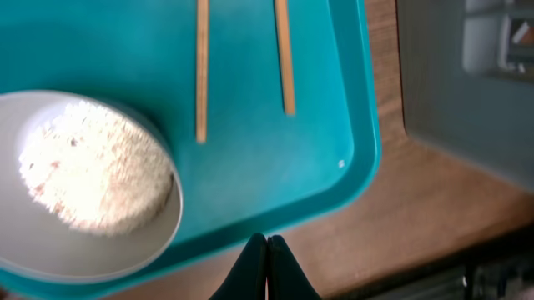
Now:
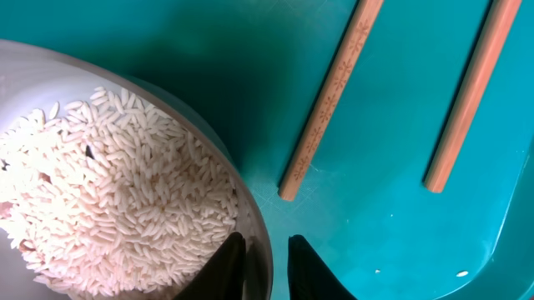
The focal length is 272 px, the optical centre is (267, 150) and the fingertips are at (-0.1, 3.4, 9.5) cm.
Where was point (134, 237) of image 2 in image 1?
[113, 183]
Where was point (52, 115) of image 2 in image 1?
[48, 127]
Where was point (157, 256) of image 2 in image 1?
[130, 191]
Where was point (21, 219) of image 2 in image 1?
[50, 193]
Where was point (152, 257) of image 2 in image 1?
[127, 192]
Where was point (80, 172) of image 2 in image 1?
[72, 156]
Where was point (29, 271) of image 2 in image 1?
[64, 224]
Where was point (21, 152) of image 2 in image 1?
[37, 154]
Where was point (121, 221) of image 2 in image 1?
[104, 176]
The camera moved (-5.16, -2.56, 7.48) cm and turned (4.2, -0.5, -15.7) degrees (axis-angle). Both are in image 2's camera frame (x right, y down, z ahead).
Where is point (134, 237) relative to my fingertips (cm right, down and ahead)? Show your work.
In image 1: (113, 183)
Lens distortion: small
Corrected for the turn = (113, 183) rotated by (-4.2, 0.5, 15.7) degrees = (109, 160)
Disparity in y = 160 - 237 = -77 px
Pixels from centre = 160 - 150 = 10 px
Depth = (focal length × move down - pixels from centre × move ahead) / disparity = (272 × (-2.56) - 10 × 7.48) / (-77) = (-696.32 - 74.8) / (-77) = -771.12 / (-77) = 10.0 cm
Right of the camera = (x - centre x) × depth / focal length = (134 - 267) × 10.0 / 272 = -4.9 cm
Down from the camera = (y - centre y) × depth / focal length = (237 - 150) × 10.0 / 272 = 3.2 cm
Offset = (right, down, depth) - fingertips = (-4.9, 3.2, 10.0) - (-0.1, 3.4, 9.5) = (-4.8, -0.2, 0.5) cm
Between the fingers? maybe
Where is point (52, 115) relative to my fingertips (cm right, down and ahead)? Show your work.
In image 1: (48, 127)
Lens distortion: small
Corrected for the turn = (48, 127) rotated by (-4.2, 0.5, 15.7) degrees = (66, 90)
Disparity in y = 90 - 115 = -25 px
Pixels from centre = 90 - 150 = -60 px
Depth = (focal length × move down - pixels from centre × move ahead) / disparity = (272 × (-2.56) - (-60) × 7.48) / (-25) = (-696.32 - (-448.8)) / (-25) = -247.52 / (-25) = 9.9 cm
Right of the camera = (x - centre x) × depth / focal length = (52 - 267) × 9.9 / 272 = -7.8 cm
Down from the camera = (y - centre y) × depth / focal length = (115 - 150) × 9.9 / 272 = -1.3 cm
Offset = (right, down, depth) - fingertips = (-7.8, -1.3, 9.9) - (-0.1, 3.4, 9.5) = (-7.7, -4.7, 0.4) cm
Between the fingers? no
